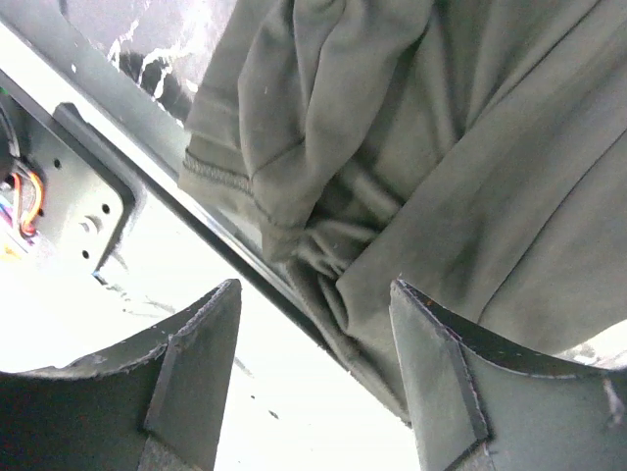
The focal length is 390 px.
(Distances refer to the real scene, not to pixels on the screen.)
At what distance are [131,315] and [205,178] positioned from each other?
0.119 meters

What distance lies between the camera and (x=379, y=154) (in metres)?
0.168

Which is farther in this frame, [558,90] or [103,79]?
[103,79]

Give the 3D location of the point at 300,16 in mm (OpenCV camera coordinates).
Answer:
(-7, -86, 147)

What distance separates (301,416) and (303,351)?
0.047m

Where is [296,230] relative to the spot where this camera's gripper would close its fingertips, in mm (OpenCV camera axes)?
(-7, -23, 15)

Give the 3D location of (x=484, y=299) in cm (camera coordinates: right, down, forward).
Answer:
(6.9, 2.5, 15.9)

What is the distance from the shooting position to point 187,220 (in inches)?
8.48

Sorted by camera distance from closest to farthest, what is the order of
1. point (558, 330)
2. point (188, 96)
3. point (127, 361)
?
point (127, 361), point (558, 330), point (188, 96)

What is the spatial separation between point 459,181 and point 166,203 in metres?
0.155

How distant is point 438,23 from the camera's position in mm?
145

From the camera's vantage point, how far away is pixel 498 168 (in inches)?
5.96

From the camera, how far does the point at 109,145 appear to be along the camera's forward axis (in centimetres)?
21.9

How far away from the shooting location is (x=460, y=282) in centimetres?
15.9

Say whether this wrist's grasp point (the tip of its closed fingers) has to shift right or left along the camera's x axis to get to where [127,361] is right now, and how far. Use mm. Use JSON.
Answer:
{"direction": "left", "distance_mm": 35}

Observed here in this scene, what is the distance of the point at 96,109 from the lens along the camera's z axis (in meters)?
0.217

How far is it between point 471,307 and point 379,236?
4.8 centimetres

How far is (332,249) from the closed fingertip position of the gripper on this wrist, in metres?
0.031

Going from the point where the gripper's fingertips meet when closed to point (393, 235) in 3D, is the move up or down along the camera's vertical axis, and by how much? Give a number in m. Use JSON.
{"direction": "up", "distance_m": 0.021}

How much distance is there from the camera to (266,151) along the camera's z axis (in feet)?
0.493

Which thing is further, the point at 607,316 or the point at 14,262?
the point at 14,262

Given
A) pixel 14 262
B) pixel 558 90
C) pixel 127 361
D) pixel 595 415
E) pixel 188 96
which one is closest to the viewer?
pixel 595 415

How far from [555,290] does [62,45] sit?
27.9 centimetres

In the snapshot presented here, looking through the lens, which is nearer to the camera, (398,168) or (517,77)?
(517,77)

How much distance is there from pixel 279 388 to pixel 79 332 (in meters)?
0.159

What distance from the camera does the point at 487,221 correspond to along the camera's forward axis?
15.5 cm

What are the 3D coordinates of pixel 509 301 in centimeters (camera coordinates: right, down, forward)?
(8.1, 2.6, 16.0)
